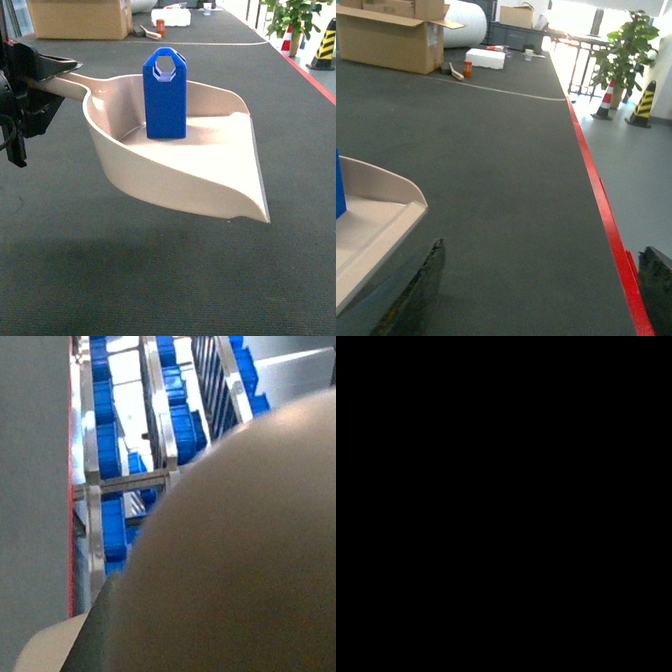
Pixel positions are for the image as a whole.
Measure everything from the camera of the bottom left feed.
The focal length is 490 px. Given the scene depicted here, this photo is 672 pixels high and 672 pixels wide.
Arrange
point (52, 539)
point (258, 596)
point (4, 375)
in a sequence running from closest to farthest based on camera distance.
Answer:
point (258, 596), point (4, 375), point (52, 539)

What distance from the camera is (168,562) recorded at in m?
0.073

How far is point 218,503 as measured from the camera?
0.071m

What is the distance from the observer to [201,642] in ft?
0.220

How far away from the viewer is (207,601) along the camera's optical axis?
0.221 feet

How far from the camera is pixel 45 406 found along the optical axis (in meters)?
0.719

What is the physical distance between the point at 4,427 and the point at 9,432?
1.8cm

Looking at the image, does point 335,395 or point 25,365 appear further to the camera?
point 25,365

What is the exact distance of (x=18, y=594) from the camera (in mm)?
509

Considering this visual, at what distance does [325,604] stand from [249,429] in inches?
1.36

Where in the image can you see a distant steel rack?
(154,427)

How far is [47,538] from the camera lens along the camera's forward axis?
25.51 inches

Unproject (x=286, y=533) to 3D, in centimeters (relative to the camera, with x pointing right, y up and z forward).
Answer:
(1.5, -0.4, 6.5)

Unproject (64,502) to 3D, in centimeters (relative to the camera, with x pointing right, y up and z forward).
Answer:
(-16.6, 0.3, 76.5)

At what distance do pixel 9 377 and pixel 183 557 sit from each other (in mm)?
563

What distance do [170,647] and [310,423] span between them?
1.50 inches

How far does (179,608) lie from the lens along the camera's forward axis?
70 mm

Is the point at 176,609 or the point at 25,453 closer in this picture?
the point at 176,609
